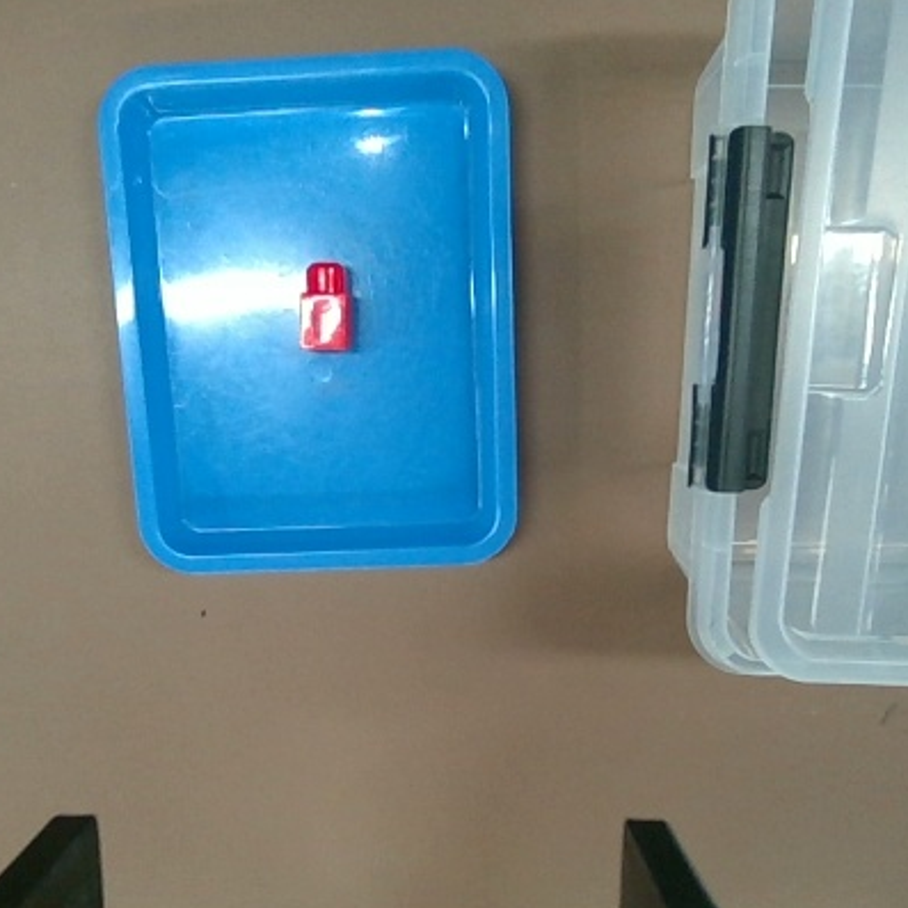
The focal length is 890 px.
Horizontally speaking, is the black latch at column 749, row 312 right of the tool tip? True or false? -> true
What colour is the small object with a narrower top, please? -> Red.
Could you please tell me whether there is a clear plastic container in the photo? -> Yes, there is.
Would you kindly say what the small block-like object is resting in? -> A shallow tray.
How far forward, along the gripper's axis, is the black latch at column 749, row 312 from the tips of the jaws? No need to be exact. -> 290 mm along the approach axis.
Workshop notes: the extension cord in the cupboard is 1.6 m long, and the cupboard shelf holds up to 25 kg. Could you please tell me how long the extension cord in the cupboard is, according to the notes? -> The extension cord is 1.6 m long.
